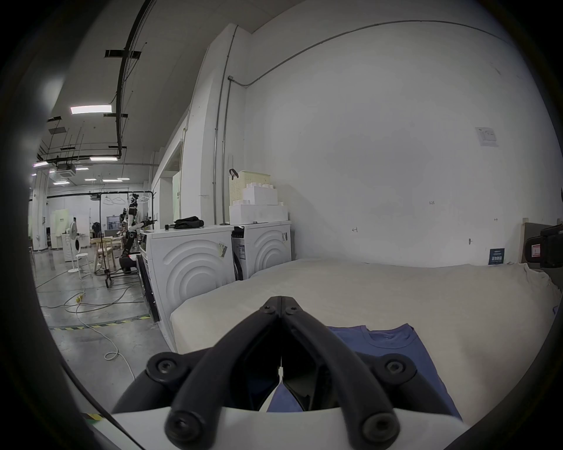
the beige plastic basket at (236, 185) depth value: 150.3 cm
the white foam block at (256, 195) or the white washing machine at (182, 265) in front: The white washing machine
